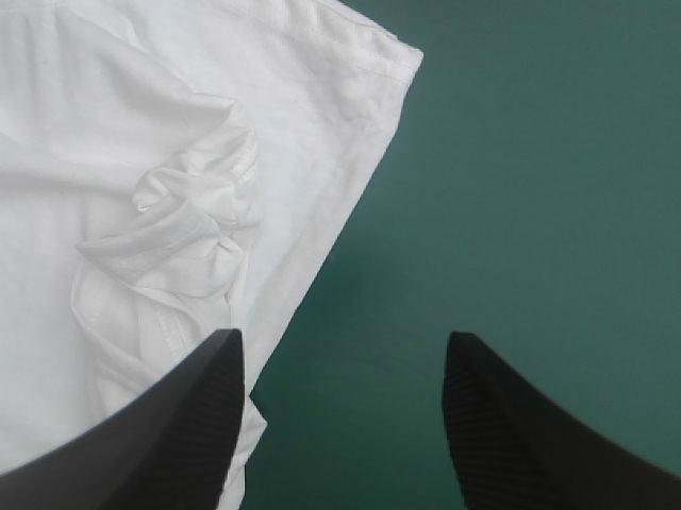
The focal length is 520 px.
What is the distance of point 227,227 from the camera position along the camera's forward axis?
225 millimetres

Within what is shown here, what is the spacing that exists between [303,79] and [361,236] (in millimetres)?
79

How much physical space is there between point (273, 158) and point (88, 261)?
0.299ft

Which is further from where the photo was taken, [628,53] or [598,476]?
[628,53]

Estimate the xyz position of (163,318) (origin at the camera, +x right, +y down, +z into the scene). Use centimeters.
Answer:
(-7.4, 3.7, 22.2)

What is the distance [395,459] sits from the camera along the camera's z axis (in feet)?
0.85

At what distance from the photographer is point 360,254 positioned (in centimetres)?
25.4

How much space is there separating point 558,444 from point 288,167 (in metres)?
0.19

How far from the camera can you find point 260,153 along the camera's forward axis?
9.68 inches

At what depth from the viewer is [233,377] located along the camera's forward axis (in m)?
0.11

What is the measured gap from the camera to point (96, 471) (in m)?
0.07

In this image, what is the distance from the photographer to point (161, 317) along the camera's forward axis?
0.728 feet

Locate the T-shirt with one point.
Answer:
(160, 158)

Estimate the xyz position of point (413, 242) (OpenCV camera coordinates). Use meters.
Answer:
(0.036, 0.006, 0.257)

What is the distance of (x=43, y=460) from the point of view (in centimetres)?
6.9

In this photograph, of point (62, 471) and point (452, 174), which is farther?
point (452, 174)

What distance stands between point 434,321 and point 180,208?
133 mm
